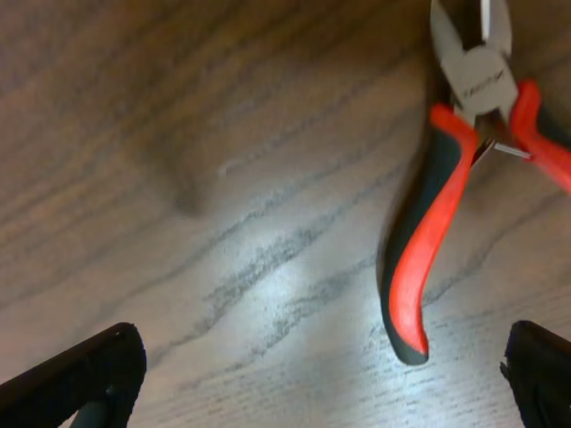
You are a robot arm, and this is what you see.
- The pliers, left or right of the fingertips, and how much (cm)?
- 4.0 centimeters to the right
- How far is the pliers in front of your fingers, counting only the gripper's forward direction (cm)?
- 2.2 centimeters
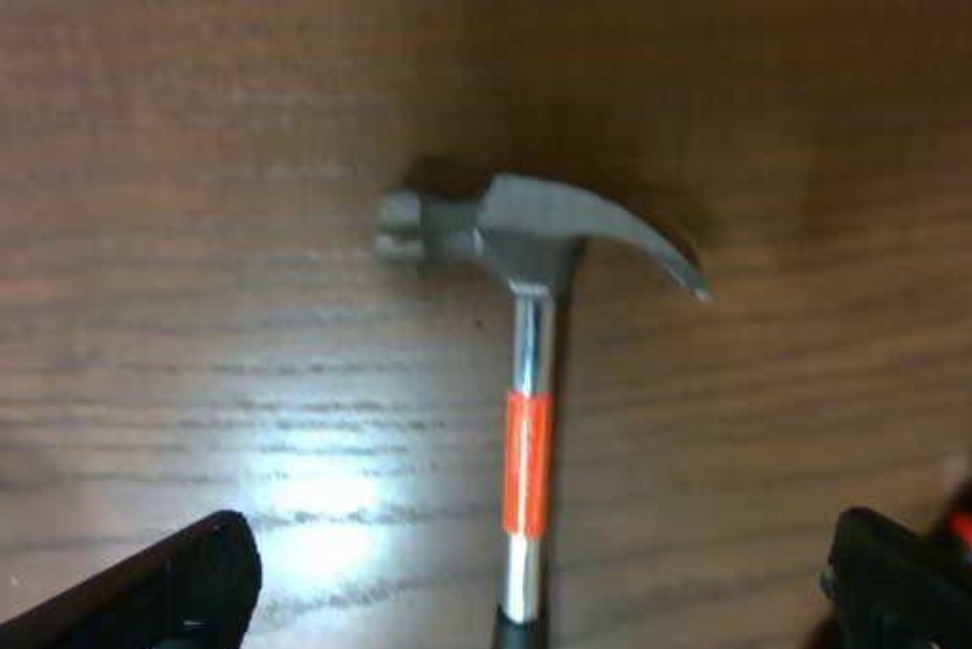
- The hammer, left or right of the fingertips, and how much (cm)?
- 0.3 centimeters to the left
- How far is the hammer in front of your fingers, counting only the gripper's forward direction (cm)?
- 4.7 centimeters
